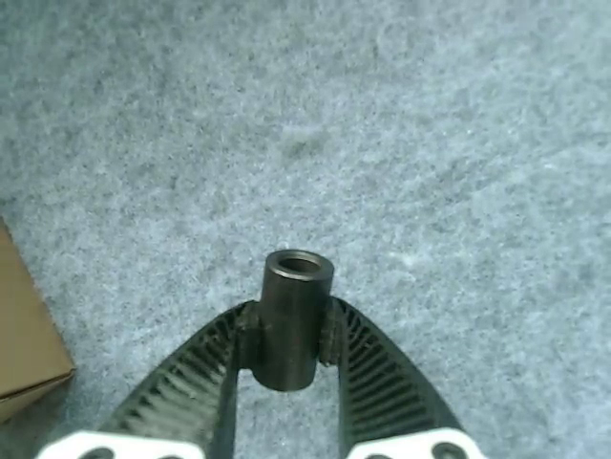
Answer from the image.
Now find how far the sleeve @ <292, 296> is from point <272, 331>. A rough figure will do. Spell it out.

Twelve millimetres.

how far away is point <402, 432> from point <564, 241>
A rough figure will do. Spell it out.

Ninety-three millimetres.

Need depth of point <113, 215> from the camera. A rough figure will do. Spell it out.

One hundred seventy-two millimetres.

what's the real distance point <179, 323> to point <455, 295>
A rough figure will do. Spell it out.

One hundred one millimetres.

